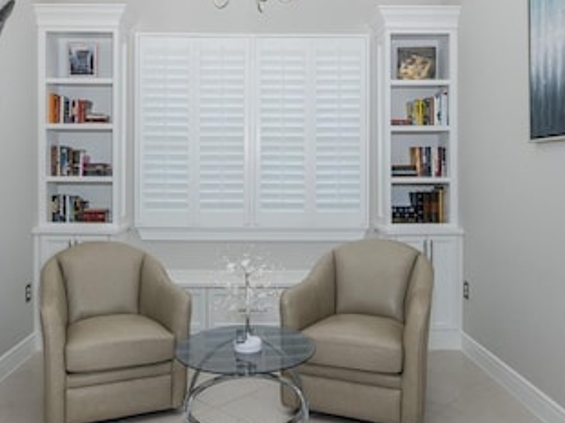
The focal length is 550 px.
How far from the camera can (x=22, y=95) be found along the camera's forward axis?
12.2 feet

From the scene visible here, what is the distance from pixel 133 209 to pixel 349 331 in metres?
2.14

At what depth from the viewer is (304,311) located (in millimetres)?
3156

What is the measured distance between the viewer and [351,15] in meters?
4.34

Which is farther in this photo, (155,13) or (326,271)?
(155,13)

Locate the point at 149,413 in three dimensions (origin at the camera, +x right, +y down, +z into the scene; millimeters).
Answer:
(-718, 1066, 3014)

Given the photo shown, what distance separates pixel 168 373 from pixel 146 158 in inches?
71.6

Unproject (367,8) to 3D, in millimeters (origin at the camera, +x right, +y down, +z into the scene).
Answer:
(670, -1627, 4339)

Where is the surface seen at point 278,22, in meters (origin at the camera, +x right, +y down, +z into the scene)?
(-0.04, -1.51, 4.30)

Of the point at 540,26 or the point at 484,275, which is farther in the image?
the point at 484,275

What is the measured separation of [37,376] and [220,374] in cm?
181

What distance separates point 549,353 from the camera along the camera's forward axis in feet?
10.1

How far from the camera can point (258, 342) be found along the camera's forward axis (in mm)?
2648

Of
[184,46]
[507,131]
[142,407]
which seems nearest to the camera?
[142,407]

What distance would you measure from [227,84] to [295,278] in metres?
1.57

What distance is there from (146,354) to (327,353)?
0.93m

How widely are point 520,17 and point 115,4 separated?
2.79 metres

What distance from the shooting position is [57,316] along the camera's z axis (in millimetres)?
2716

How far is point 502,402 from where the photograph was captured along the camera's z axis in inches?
132

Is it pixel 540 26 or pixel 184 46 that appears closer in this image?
pixel 540 26

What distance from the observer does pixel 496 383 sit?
3.61 metres

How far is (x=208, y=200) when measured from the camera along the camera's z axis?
4278mm

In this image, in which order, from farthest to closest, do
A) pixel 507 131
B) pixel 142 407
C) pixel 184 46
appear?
pixel 184 46, pixel 507 131, pixel 142 407
